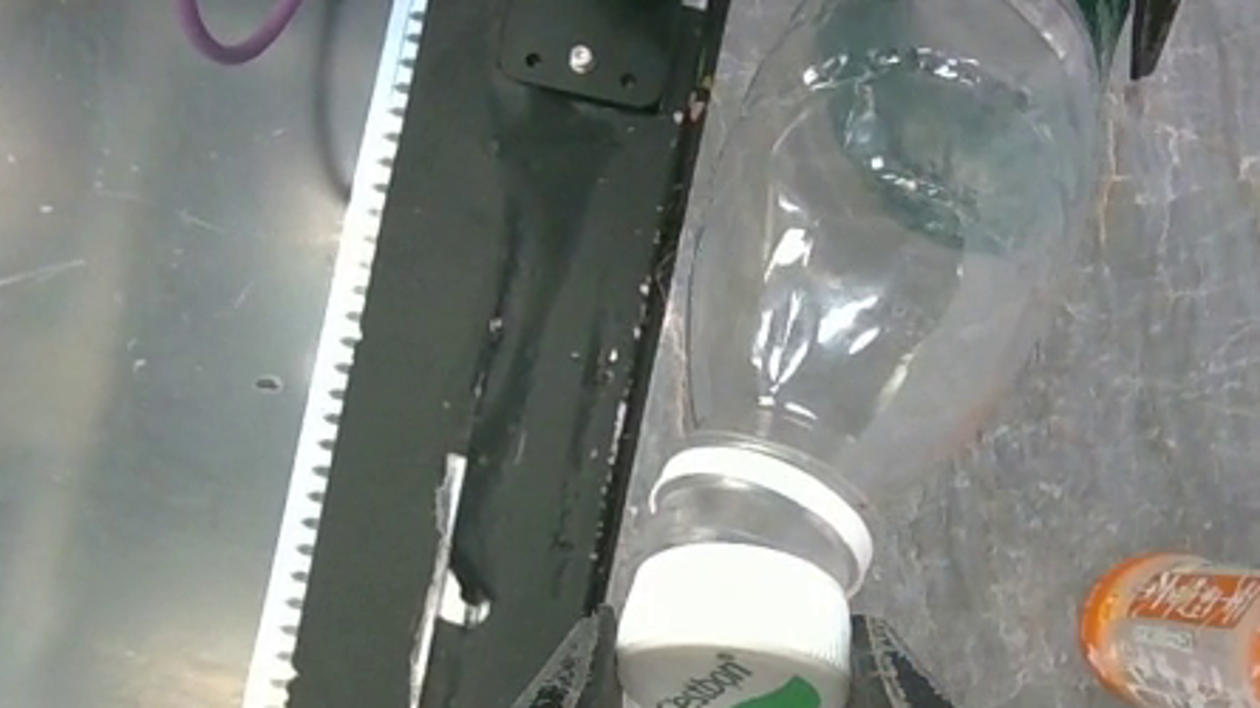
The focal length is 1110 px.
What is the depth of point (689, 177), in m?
0.475
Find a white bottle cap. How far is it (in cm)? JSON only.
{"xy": [734, 632], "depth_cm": 13.0}
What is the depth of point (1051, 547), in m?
0.479
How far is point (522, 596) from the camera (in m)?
0.457
